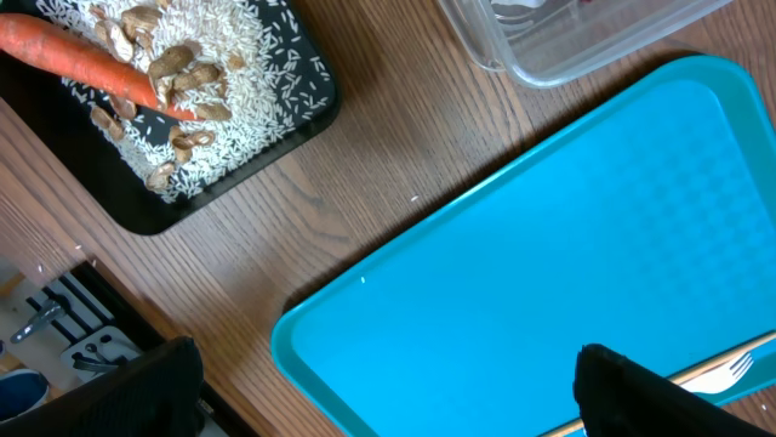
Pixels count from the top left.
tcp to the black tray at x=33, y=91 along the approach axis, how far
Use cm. Estimated 21.3 centimetres.
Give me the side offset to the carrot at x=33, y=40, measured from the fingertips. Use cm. Approximately 22.3 centimetres to the left.
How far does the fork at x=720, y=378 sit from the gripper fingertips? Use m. 0.407 metres from the fingertips.
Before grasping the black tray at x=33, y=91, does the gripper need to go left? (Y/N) Y
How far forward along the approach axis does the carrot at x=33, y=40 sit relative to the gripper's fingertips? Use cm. Approximately 19.7 centimetres.
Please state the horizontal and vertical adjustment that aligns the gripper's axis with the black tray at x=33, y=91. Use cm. The gripper should go 24.9 centimetres to the left and 3.3 centimetres up.
